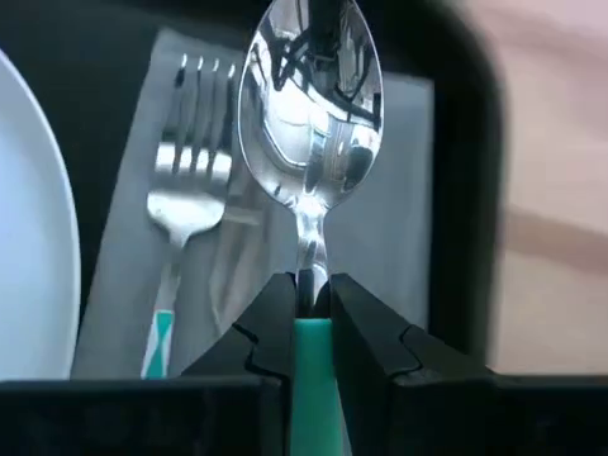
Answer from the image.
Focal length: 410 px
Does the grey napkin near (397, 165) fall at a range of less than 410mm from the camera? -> yep
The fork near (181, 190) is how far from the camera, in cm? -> Roughly 16.6cm.
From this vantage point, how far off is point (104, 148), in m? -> 0.169m.
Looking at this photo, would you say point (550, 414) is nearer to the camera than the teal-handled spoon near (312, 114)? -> yep
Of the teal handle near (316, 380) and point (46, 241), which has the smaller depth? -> Looks like the teal handle near (316, 380).
